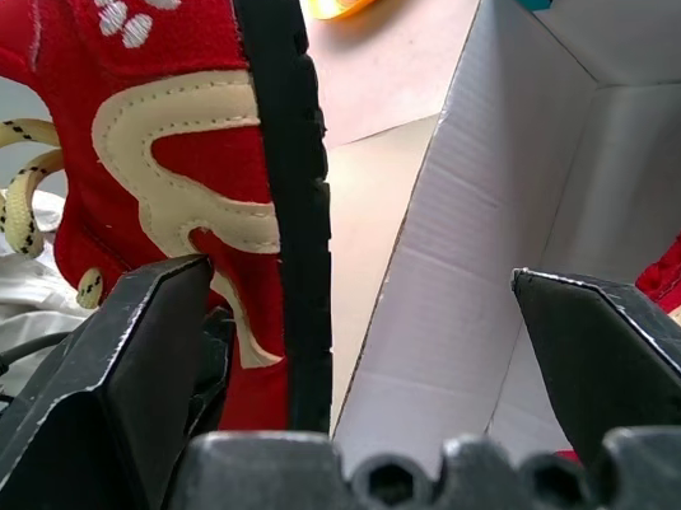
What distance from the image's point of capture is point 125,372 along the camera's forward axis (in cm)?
6.1

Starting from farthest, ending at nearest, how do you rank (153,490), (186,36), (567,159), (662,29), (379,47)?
(379,47)
(567,159)
(662,29)
(186,36)
(153,490)

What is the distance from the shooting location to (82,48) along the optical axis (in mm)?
89

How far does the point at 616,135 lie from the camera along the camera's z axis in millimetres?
229

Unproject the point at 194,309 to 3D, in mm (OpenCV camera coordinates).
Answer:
(-29, 11, 98)

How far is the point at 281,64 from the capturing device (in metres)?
0.09

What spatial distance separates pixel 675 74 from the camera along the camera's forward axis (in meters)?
0.21

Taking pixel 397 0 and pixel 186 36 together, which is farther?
pixel 397 0

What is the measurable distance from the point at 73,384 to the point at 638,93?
0.25 m

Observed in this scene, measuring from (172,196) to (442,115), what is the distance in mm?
122

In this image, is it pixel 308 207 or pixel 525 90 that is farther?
pixel 525 90

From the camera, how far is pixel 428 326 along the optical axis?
0.656 feet

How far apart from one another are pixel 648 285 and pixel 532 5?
11.5cm

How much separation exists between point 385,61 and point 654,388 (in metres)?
0.39

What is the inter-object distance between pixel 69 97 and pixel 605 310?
0.10 metres

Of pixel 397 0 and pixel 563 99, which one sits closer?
pixel 563 99

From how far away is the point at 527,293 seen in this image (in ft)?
0.34

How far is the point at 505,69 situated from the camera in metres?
0.20

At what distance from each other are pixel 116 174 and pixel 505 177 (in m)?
0.16

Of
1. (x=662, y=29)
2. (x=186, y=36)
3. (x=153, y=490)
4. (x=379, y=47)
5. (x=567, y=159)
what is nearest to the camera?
(x=153, y=490)

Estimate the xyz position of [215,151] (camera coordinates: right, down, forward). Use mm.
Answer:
(-24, -20, 95)

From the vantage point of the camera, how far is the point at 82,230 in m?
0.12

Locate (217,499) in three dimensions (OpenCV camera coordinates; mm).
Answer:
(-11, 23, 46)
